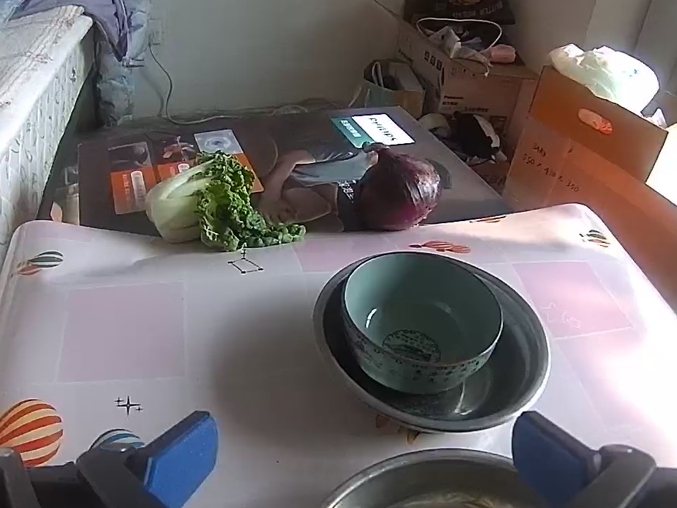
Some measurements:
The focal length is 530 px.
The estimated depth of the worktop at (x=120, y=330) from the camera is 385 millimetres.
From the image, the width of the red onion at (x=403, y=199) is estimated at 87 millimetres.
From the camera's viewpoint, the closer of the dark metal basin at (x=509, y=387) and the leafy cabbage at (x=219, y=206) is the dark metal basin.
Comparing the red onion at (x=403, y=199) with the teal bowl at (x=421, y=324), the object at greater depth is the red onion.
